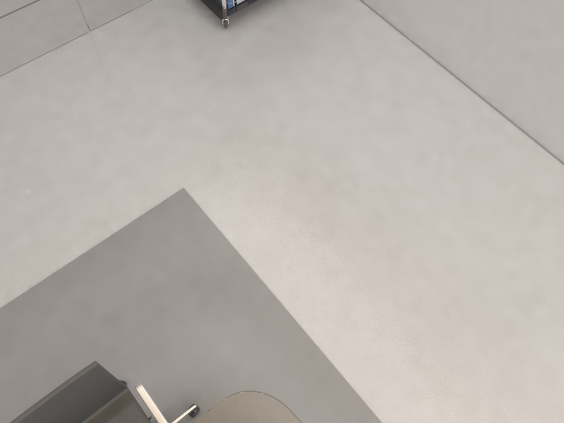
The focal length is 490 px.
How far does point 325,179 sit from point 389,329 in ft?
3.35

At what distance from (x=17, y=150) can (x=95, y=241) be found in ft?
2.91

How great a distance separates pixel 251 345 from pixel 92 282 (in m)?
0.99

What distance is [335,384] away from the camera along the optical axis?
2608 millimetres

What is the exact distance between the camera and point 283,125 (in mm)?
3362

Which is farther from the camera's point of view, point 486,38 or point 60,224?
point 486,38

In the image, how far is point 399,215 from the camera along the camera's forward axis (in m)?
3.08

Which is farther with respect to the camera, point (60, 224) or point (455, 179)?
point (455, 179)

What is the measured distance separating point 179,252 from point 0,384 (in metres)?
1.14

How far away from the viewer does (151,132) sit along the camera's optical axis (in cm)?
330

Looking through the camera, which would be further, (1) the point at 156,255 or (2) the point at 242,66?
(2) the point at 242,66

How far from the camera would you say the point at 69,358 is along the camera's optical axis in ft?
8.59

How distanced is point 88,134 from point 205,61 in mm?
991

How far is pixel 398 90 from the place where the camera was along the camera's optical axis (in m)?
3.54

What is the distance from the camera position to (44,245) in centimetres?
290

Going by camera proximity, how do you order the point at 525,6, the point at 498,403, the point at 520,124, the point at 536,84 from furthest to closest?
the point at 520,124
the point at 536,84
the point at 525,6
the point at 498,403

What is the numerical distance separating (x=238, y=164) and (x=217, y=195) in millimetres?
265

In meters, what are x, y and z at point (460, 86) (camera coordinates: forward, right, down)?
(3.58, 1.31, -0.92)

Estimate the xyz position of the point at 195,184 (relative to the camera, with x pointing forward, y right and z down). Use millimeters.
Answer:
(3129, -552, -175)

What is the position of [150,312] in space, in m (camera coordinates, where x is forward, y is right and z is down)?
(2.74, -0.74, 0.57)

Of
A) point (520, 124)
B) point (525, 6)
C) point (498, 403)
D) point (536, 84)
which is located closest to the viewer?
point (498, 403)

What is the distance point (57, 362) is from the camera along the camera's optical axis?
103 inches

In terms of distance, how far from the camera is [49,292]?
2.77 meters
